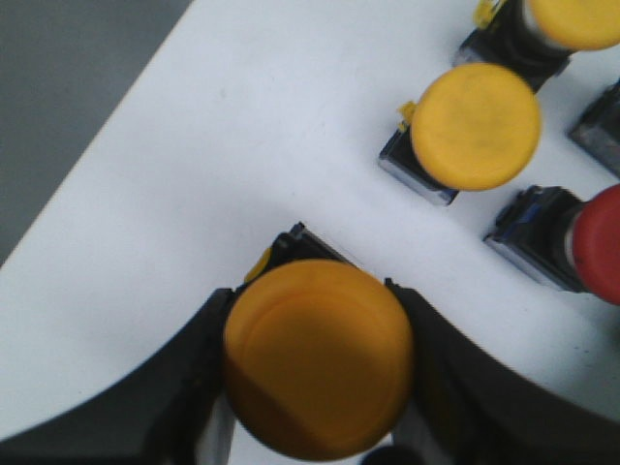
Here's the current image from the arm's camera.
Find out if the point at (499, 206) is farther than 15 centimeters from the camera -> yes
